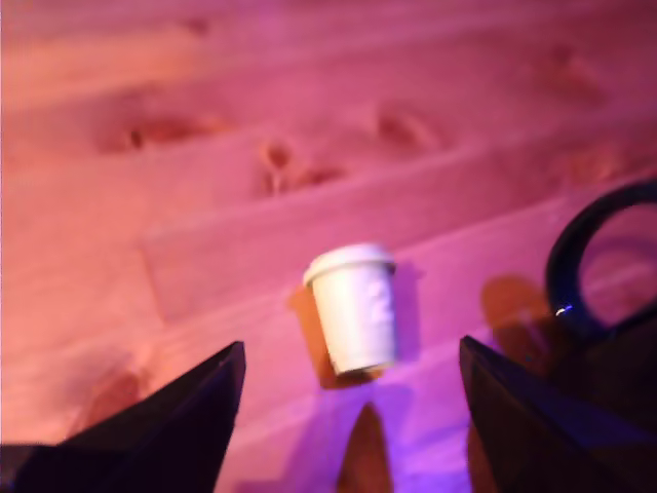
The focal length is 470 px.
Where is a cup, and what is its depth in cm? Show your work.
Pixel: (350, 277)
Edge pixels: (341, 248), (380, 367)
Apparent size = √((380 - 341)² + (367 - 248)²) = 125 px
Real size ≈ 4.3 cm
Distance from the camera = focal length × real size / apparent size = 470 × 4.3 / 125 = 16.2 cm
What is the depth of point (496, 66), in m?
0.30
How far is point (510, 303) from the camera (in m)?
0.20
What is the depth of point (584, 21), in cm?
34.4
